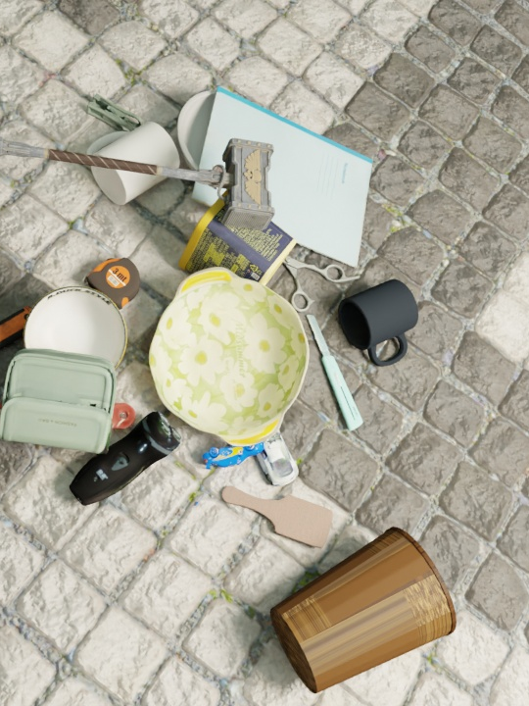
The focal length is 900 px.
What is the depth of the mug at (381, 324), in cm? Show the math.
Opposite edges: (346, 339), (418, 308)
Real span: about 10.3 cm
Span in pixels = sqrt((418 - 346)^2 + (339 - 308)^2) = 78 px
Distance = focal length * real span / span in pixels = 900 * 10.3 / 78 = 118.8 cm
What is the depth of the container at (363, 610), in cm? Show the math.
Opposite edges: (284, 652), (437, 571)
Real span: about 19.2 cm
Span in pixels = sqrt((437 - 284)^2 + (652 - 571)^2) = 173 px
Distance = focal length * real span / span in pixels = 900 * 19.2 / 173 = 99.9 cm
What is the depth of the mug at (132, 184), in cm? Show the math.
Opposite edges: (96, 183), (170, 136)
Real span: about 11.6 cm
Span in pixels = sqrt((170 - 96)^2 + (183 - 136)^2) = 88 px
Distance = focal length * real span / span in pixels = 900 * 11.6 / 88 = 118.6 cm
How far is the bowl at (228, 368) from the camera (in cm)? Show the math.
Opposite edges: (264, 285), (193, 427)
Real span: about 19.2 cm
Span in pixels = sqrt((264 - 193)^2 + (427 - 285)^2) = 159 px
Distance = focal length * real span / span in pixels = 900 * 19.2 / 159 = 108.7 cm
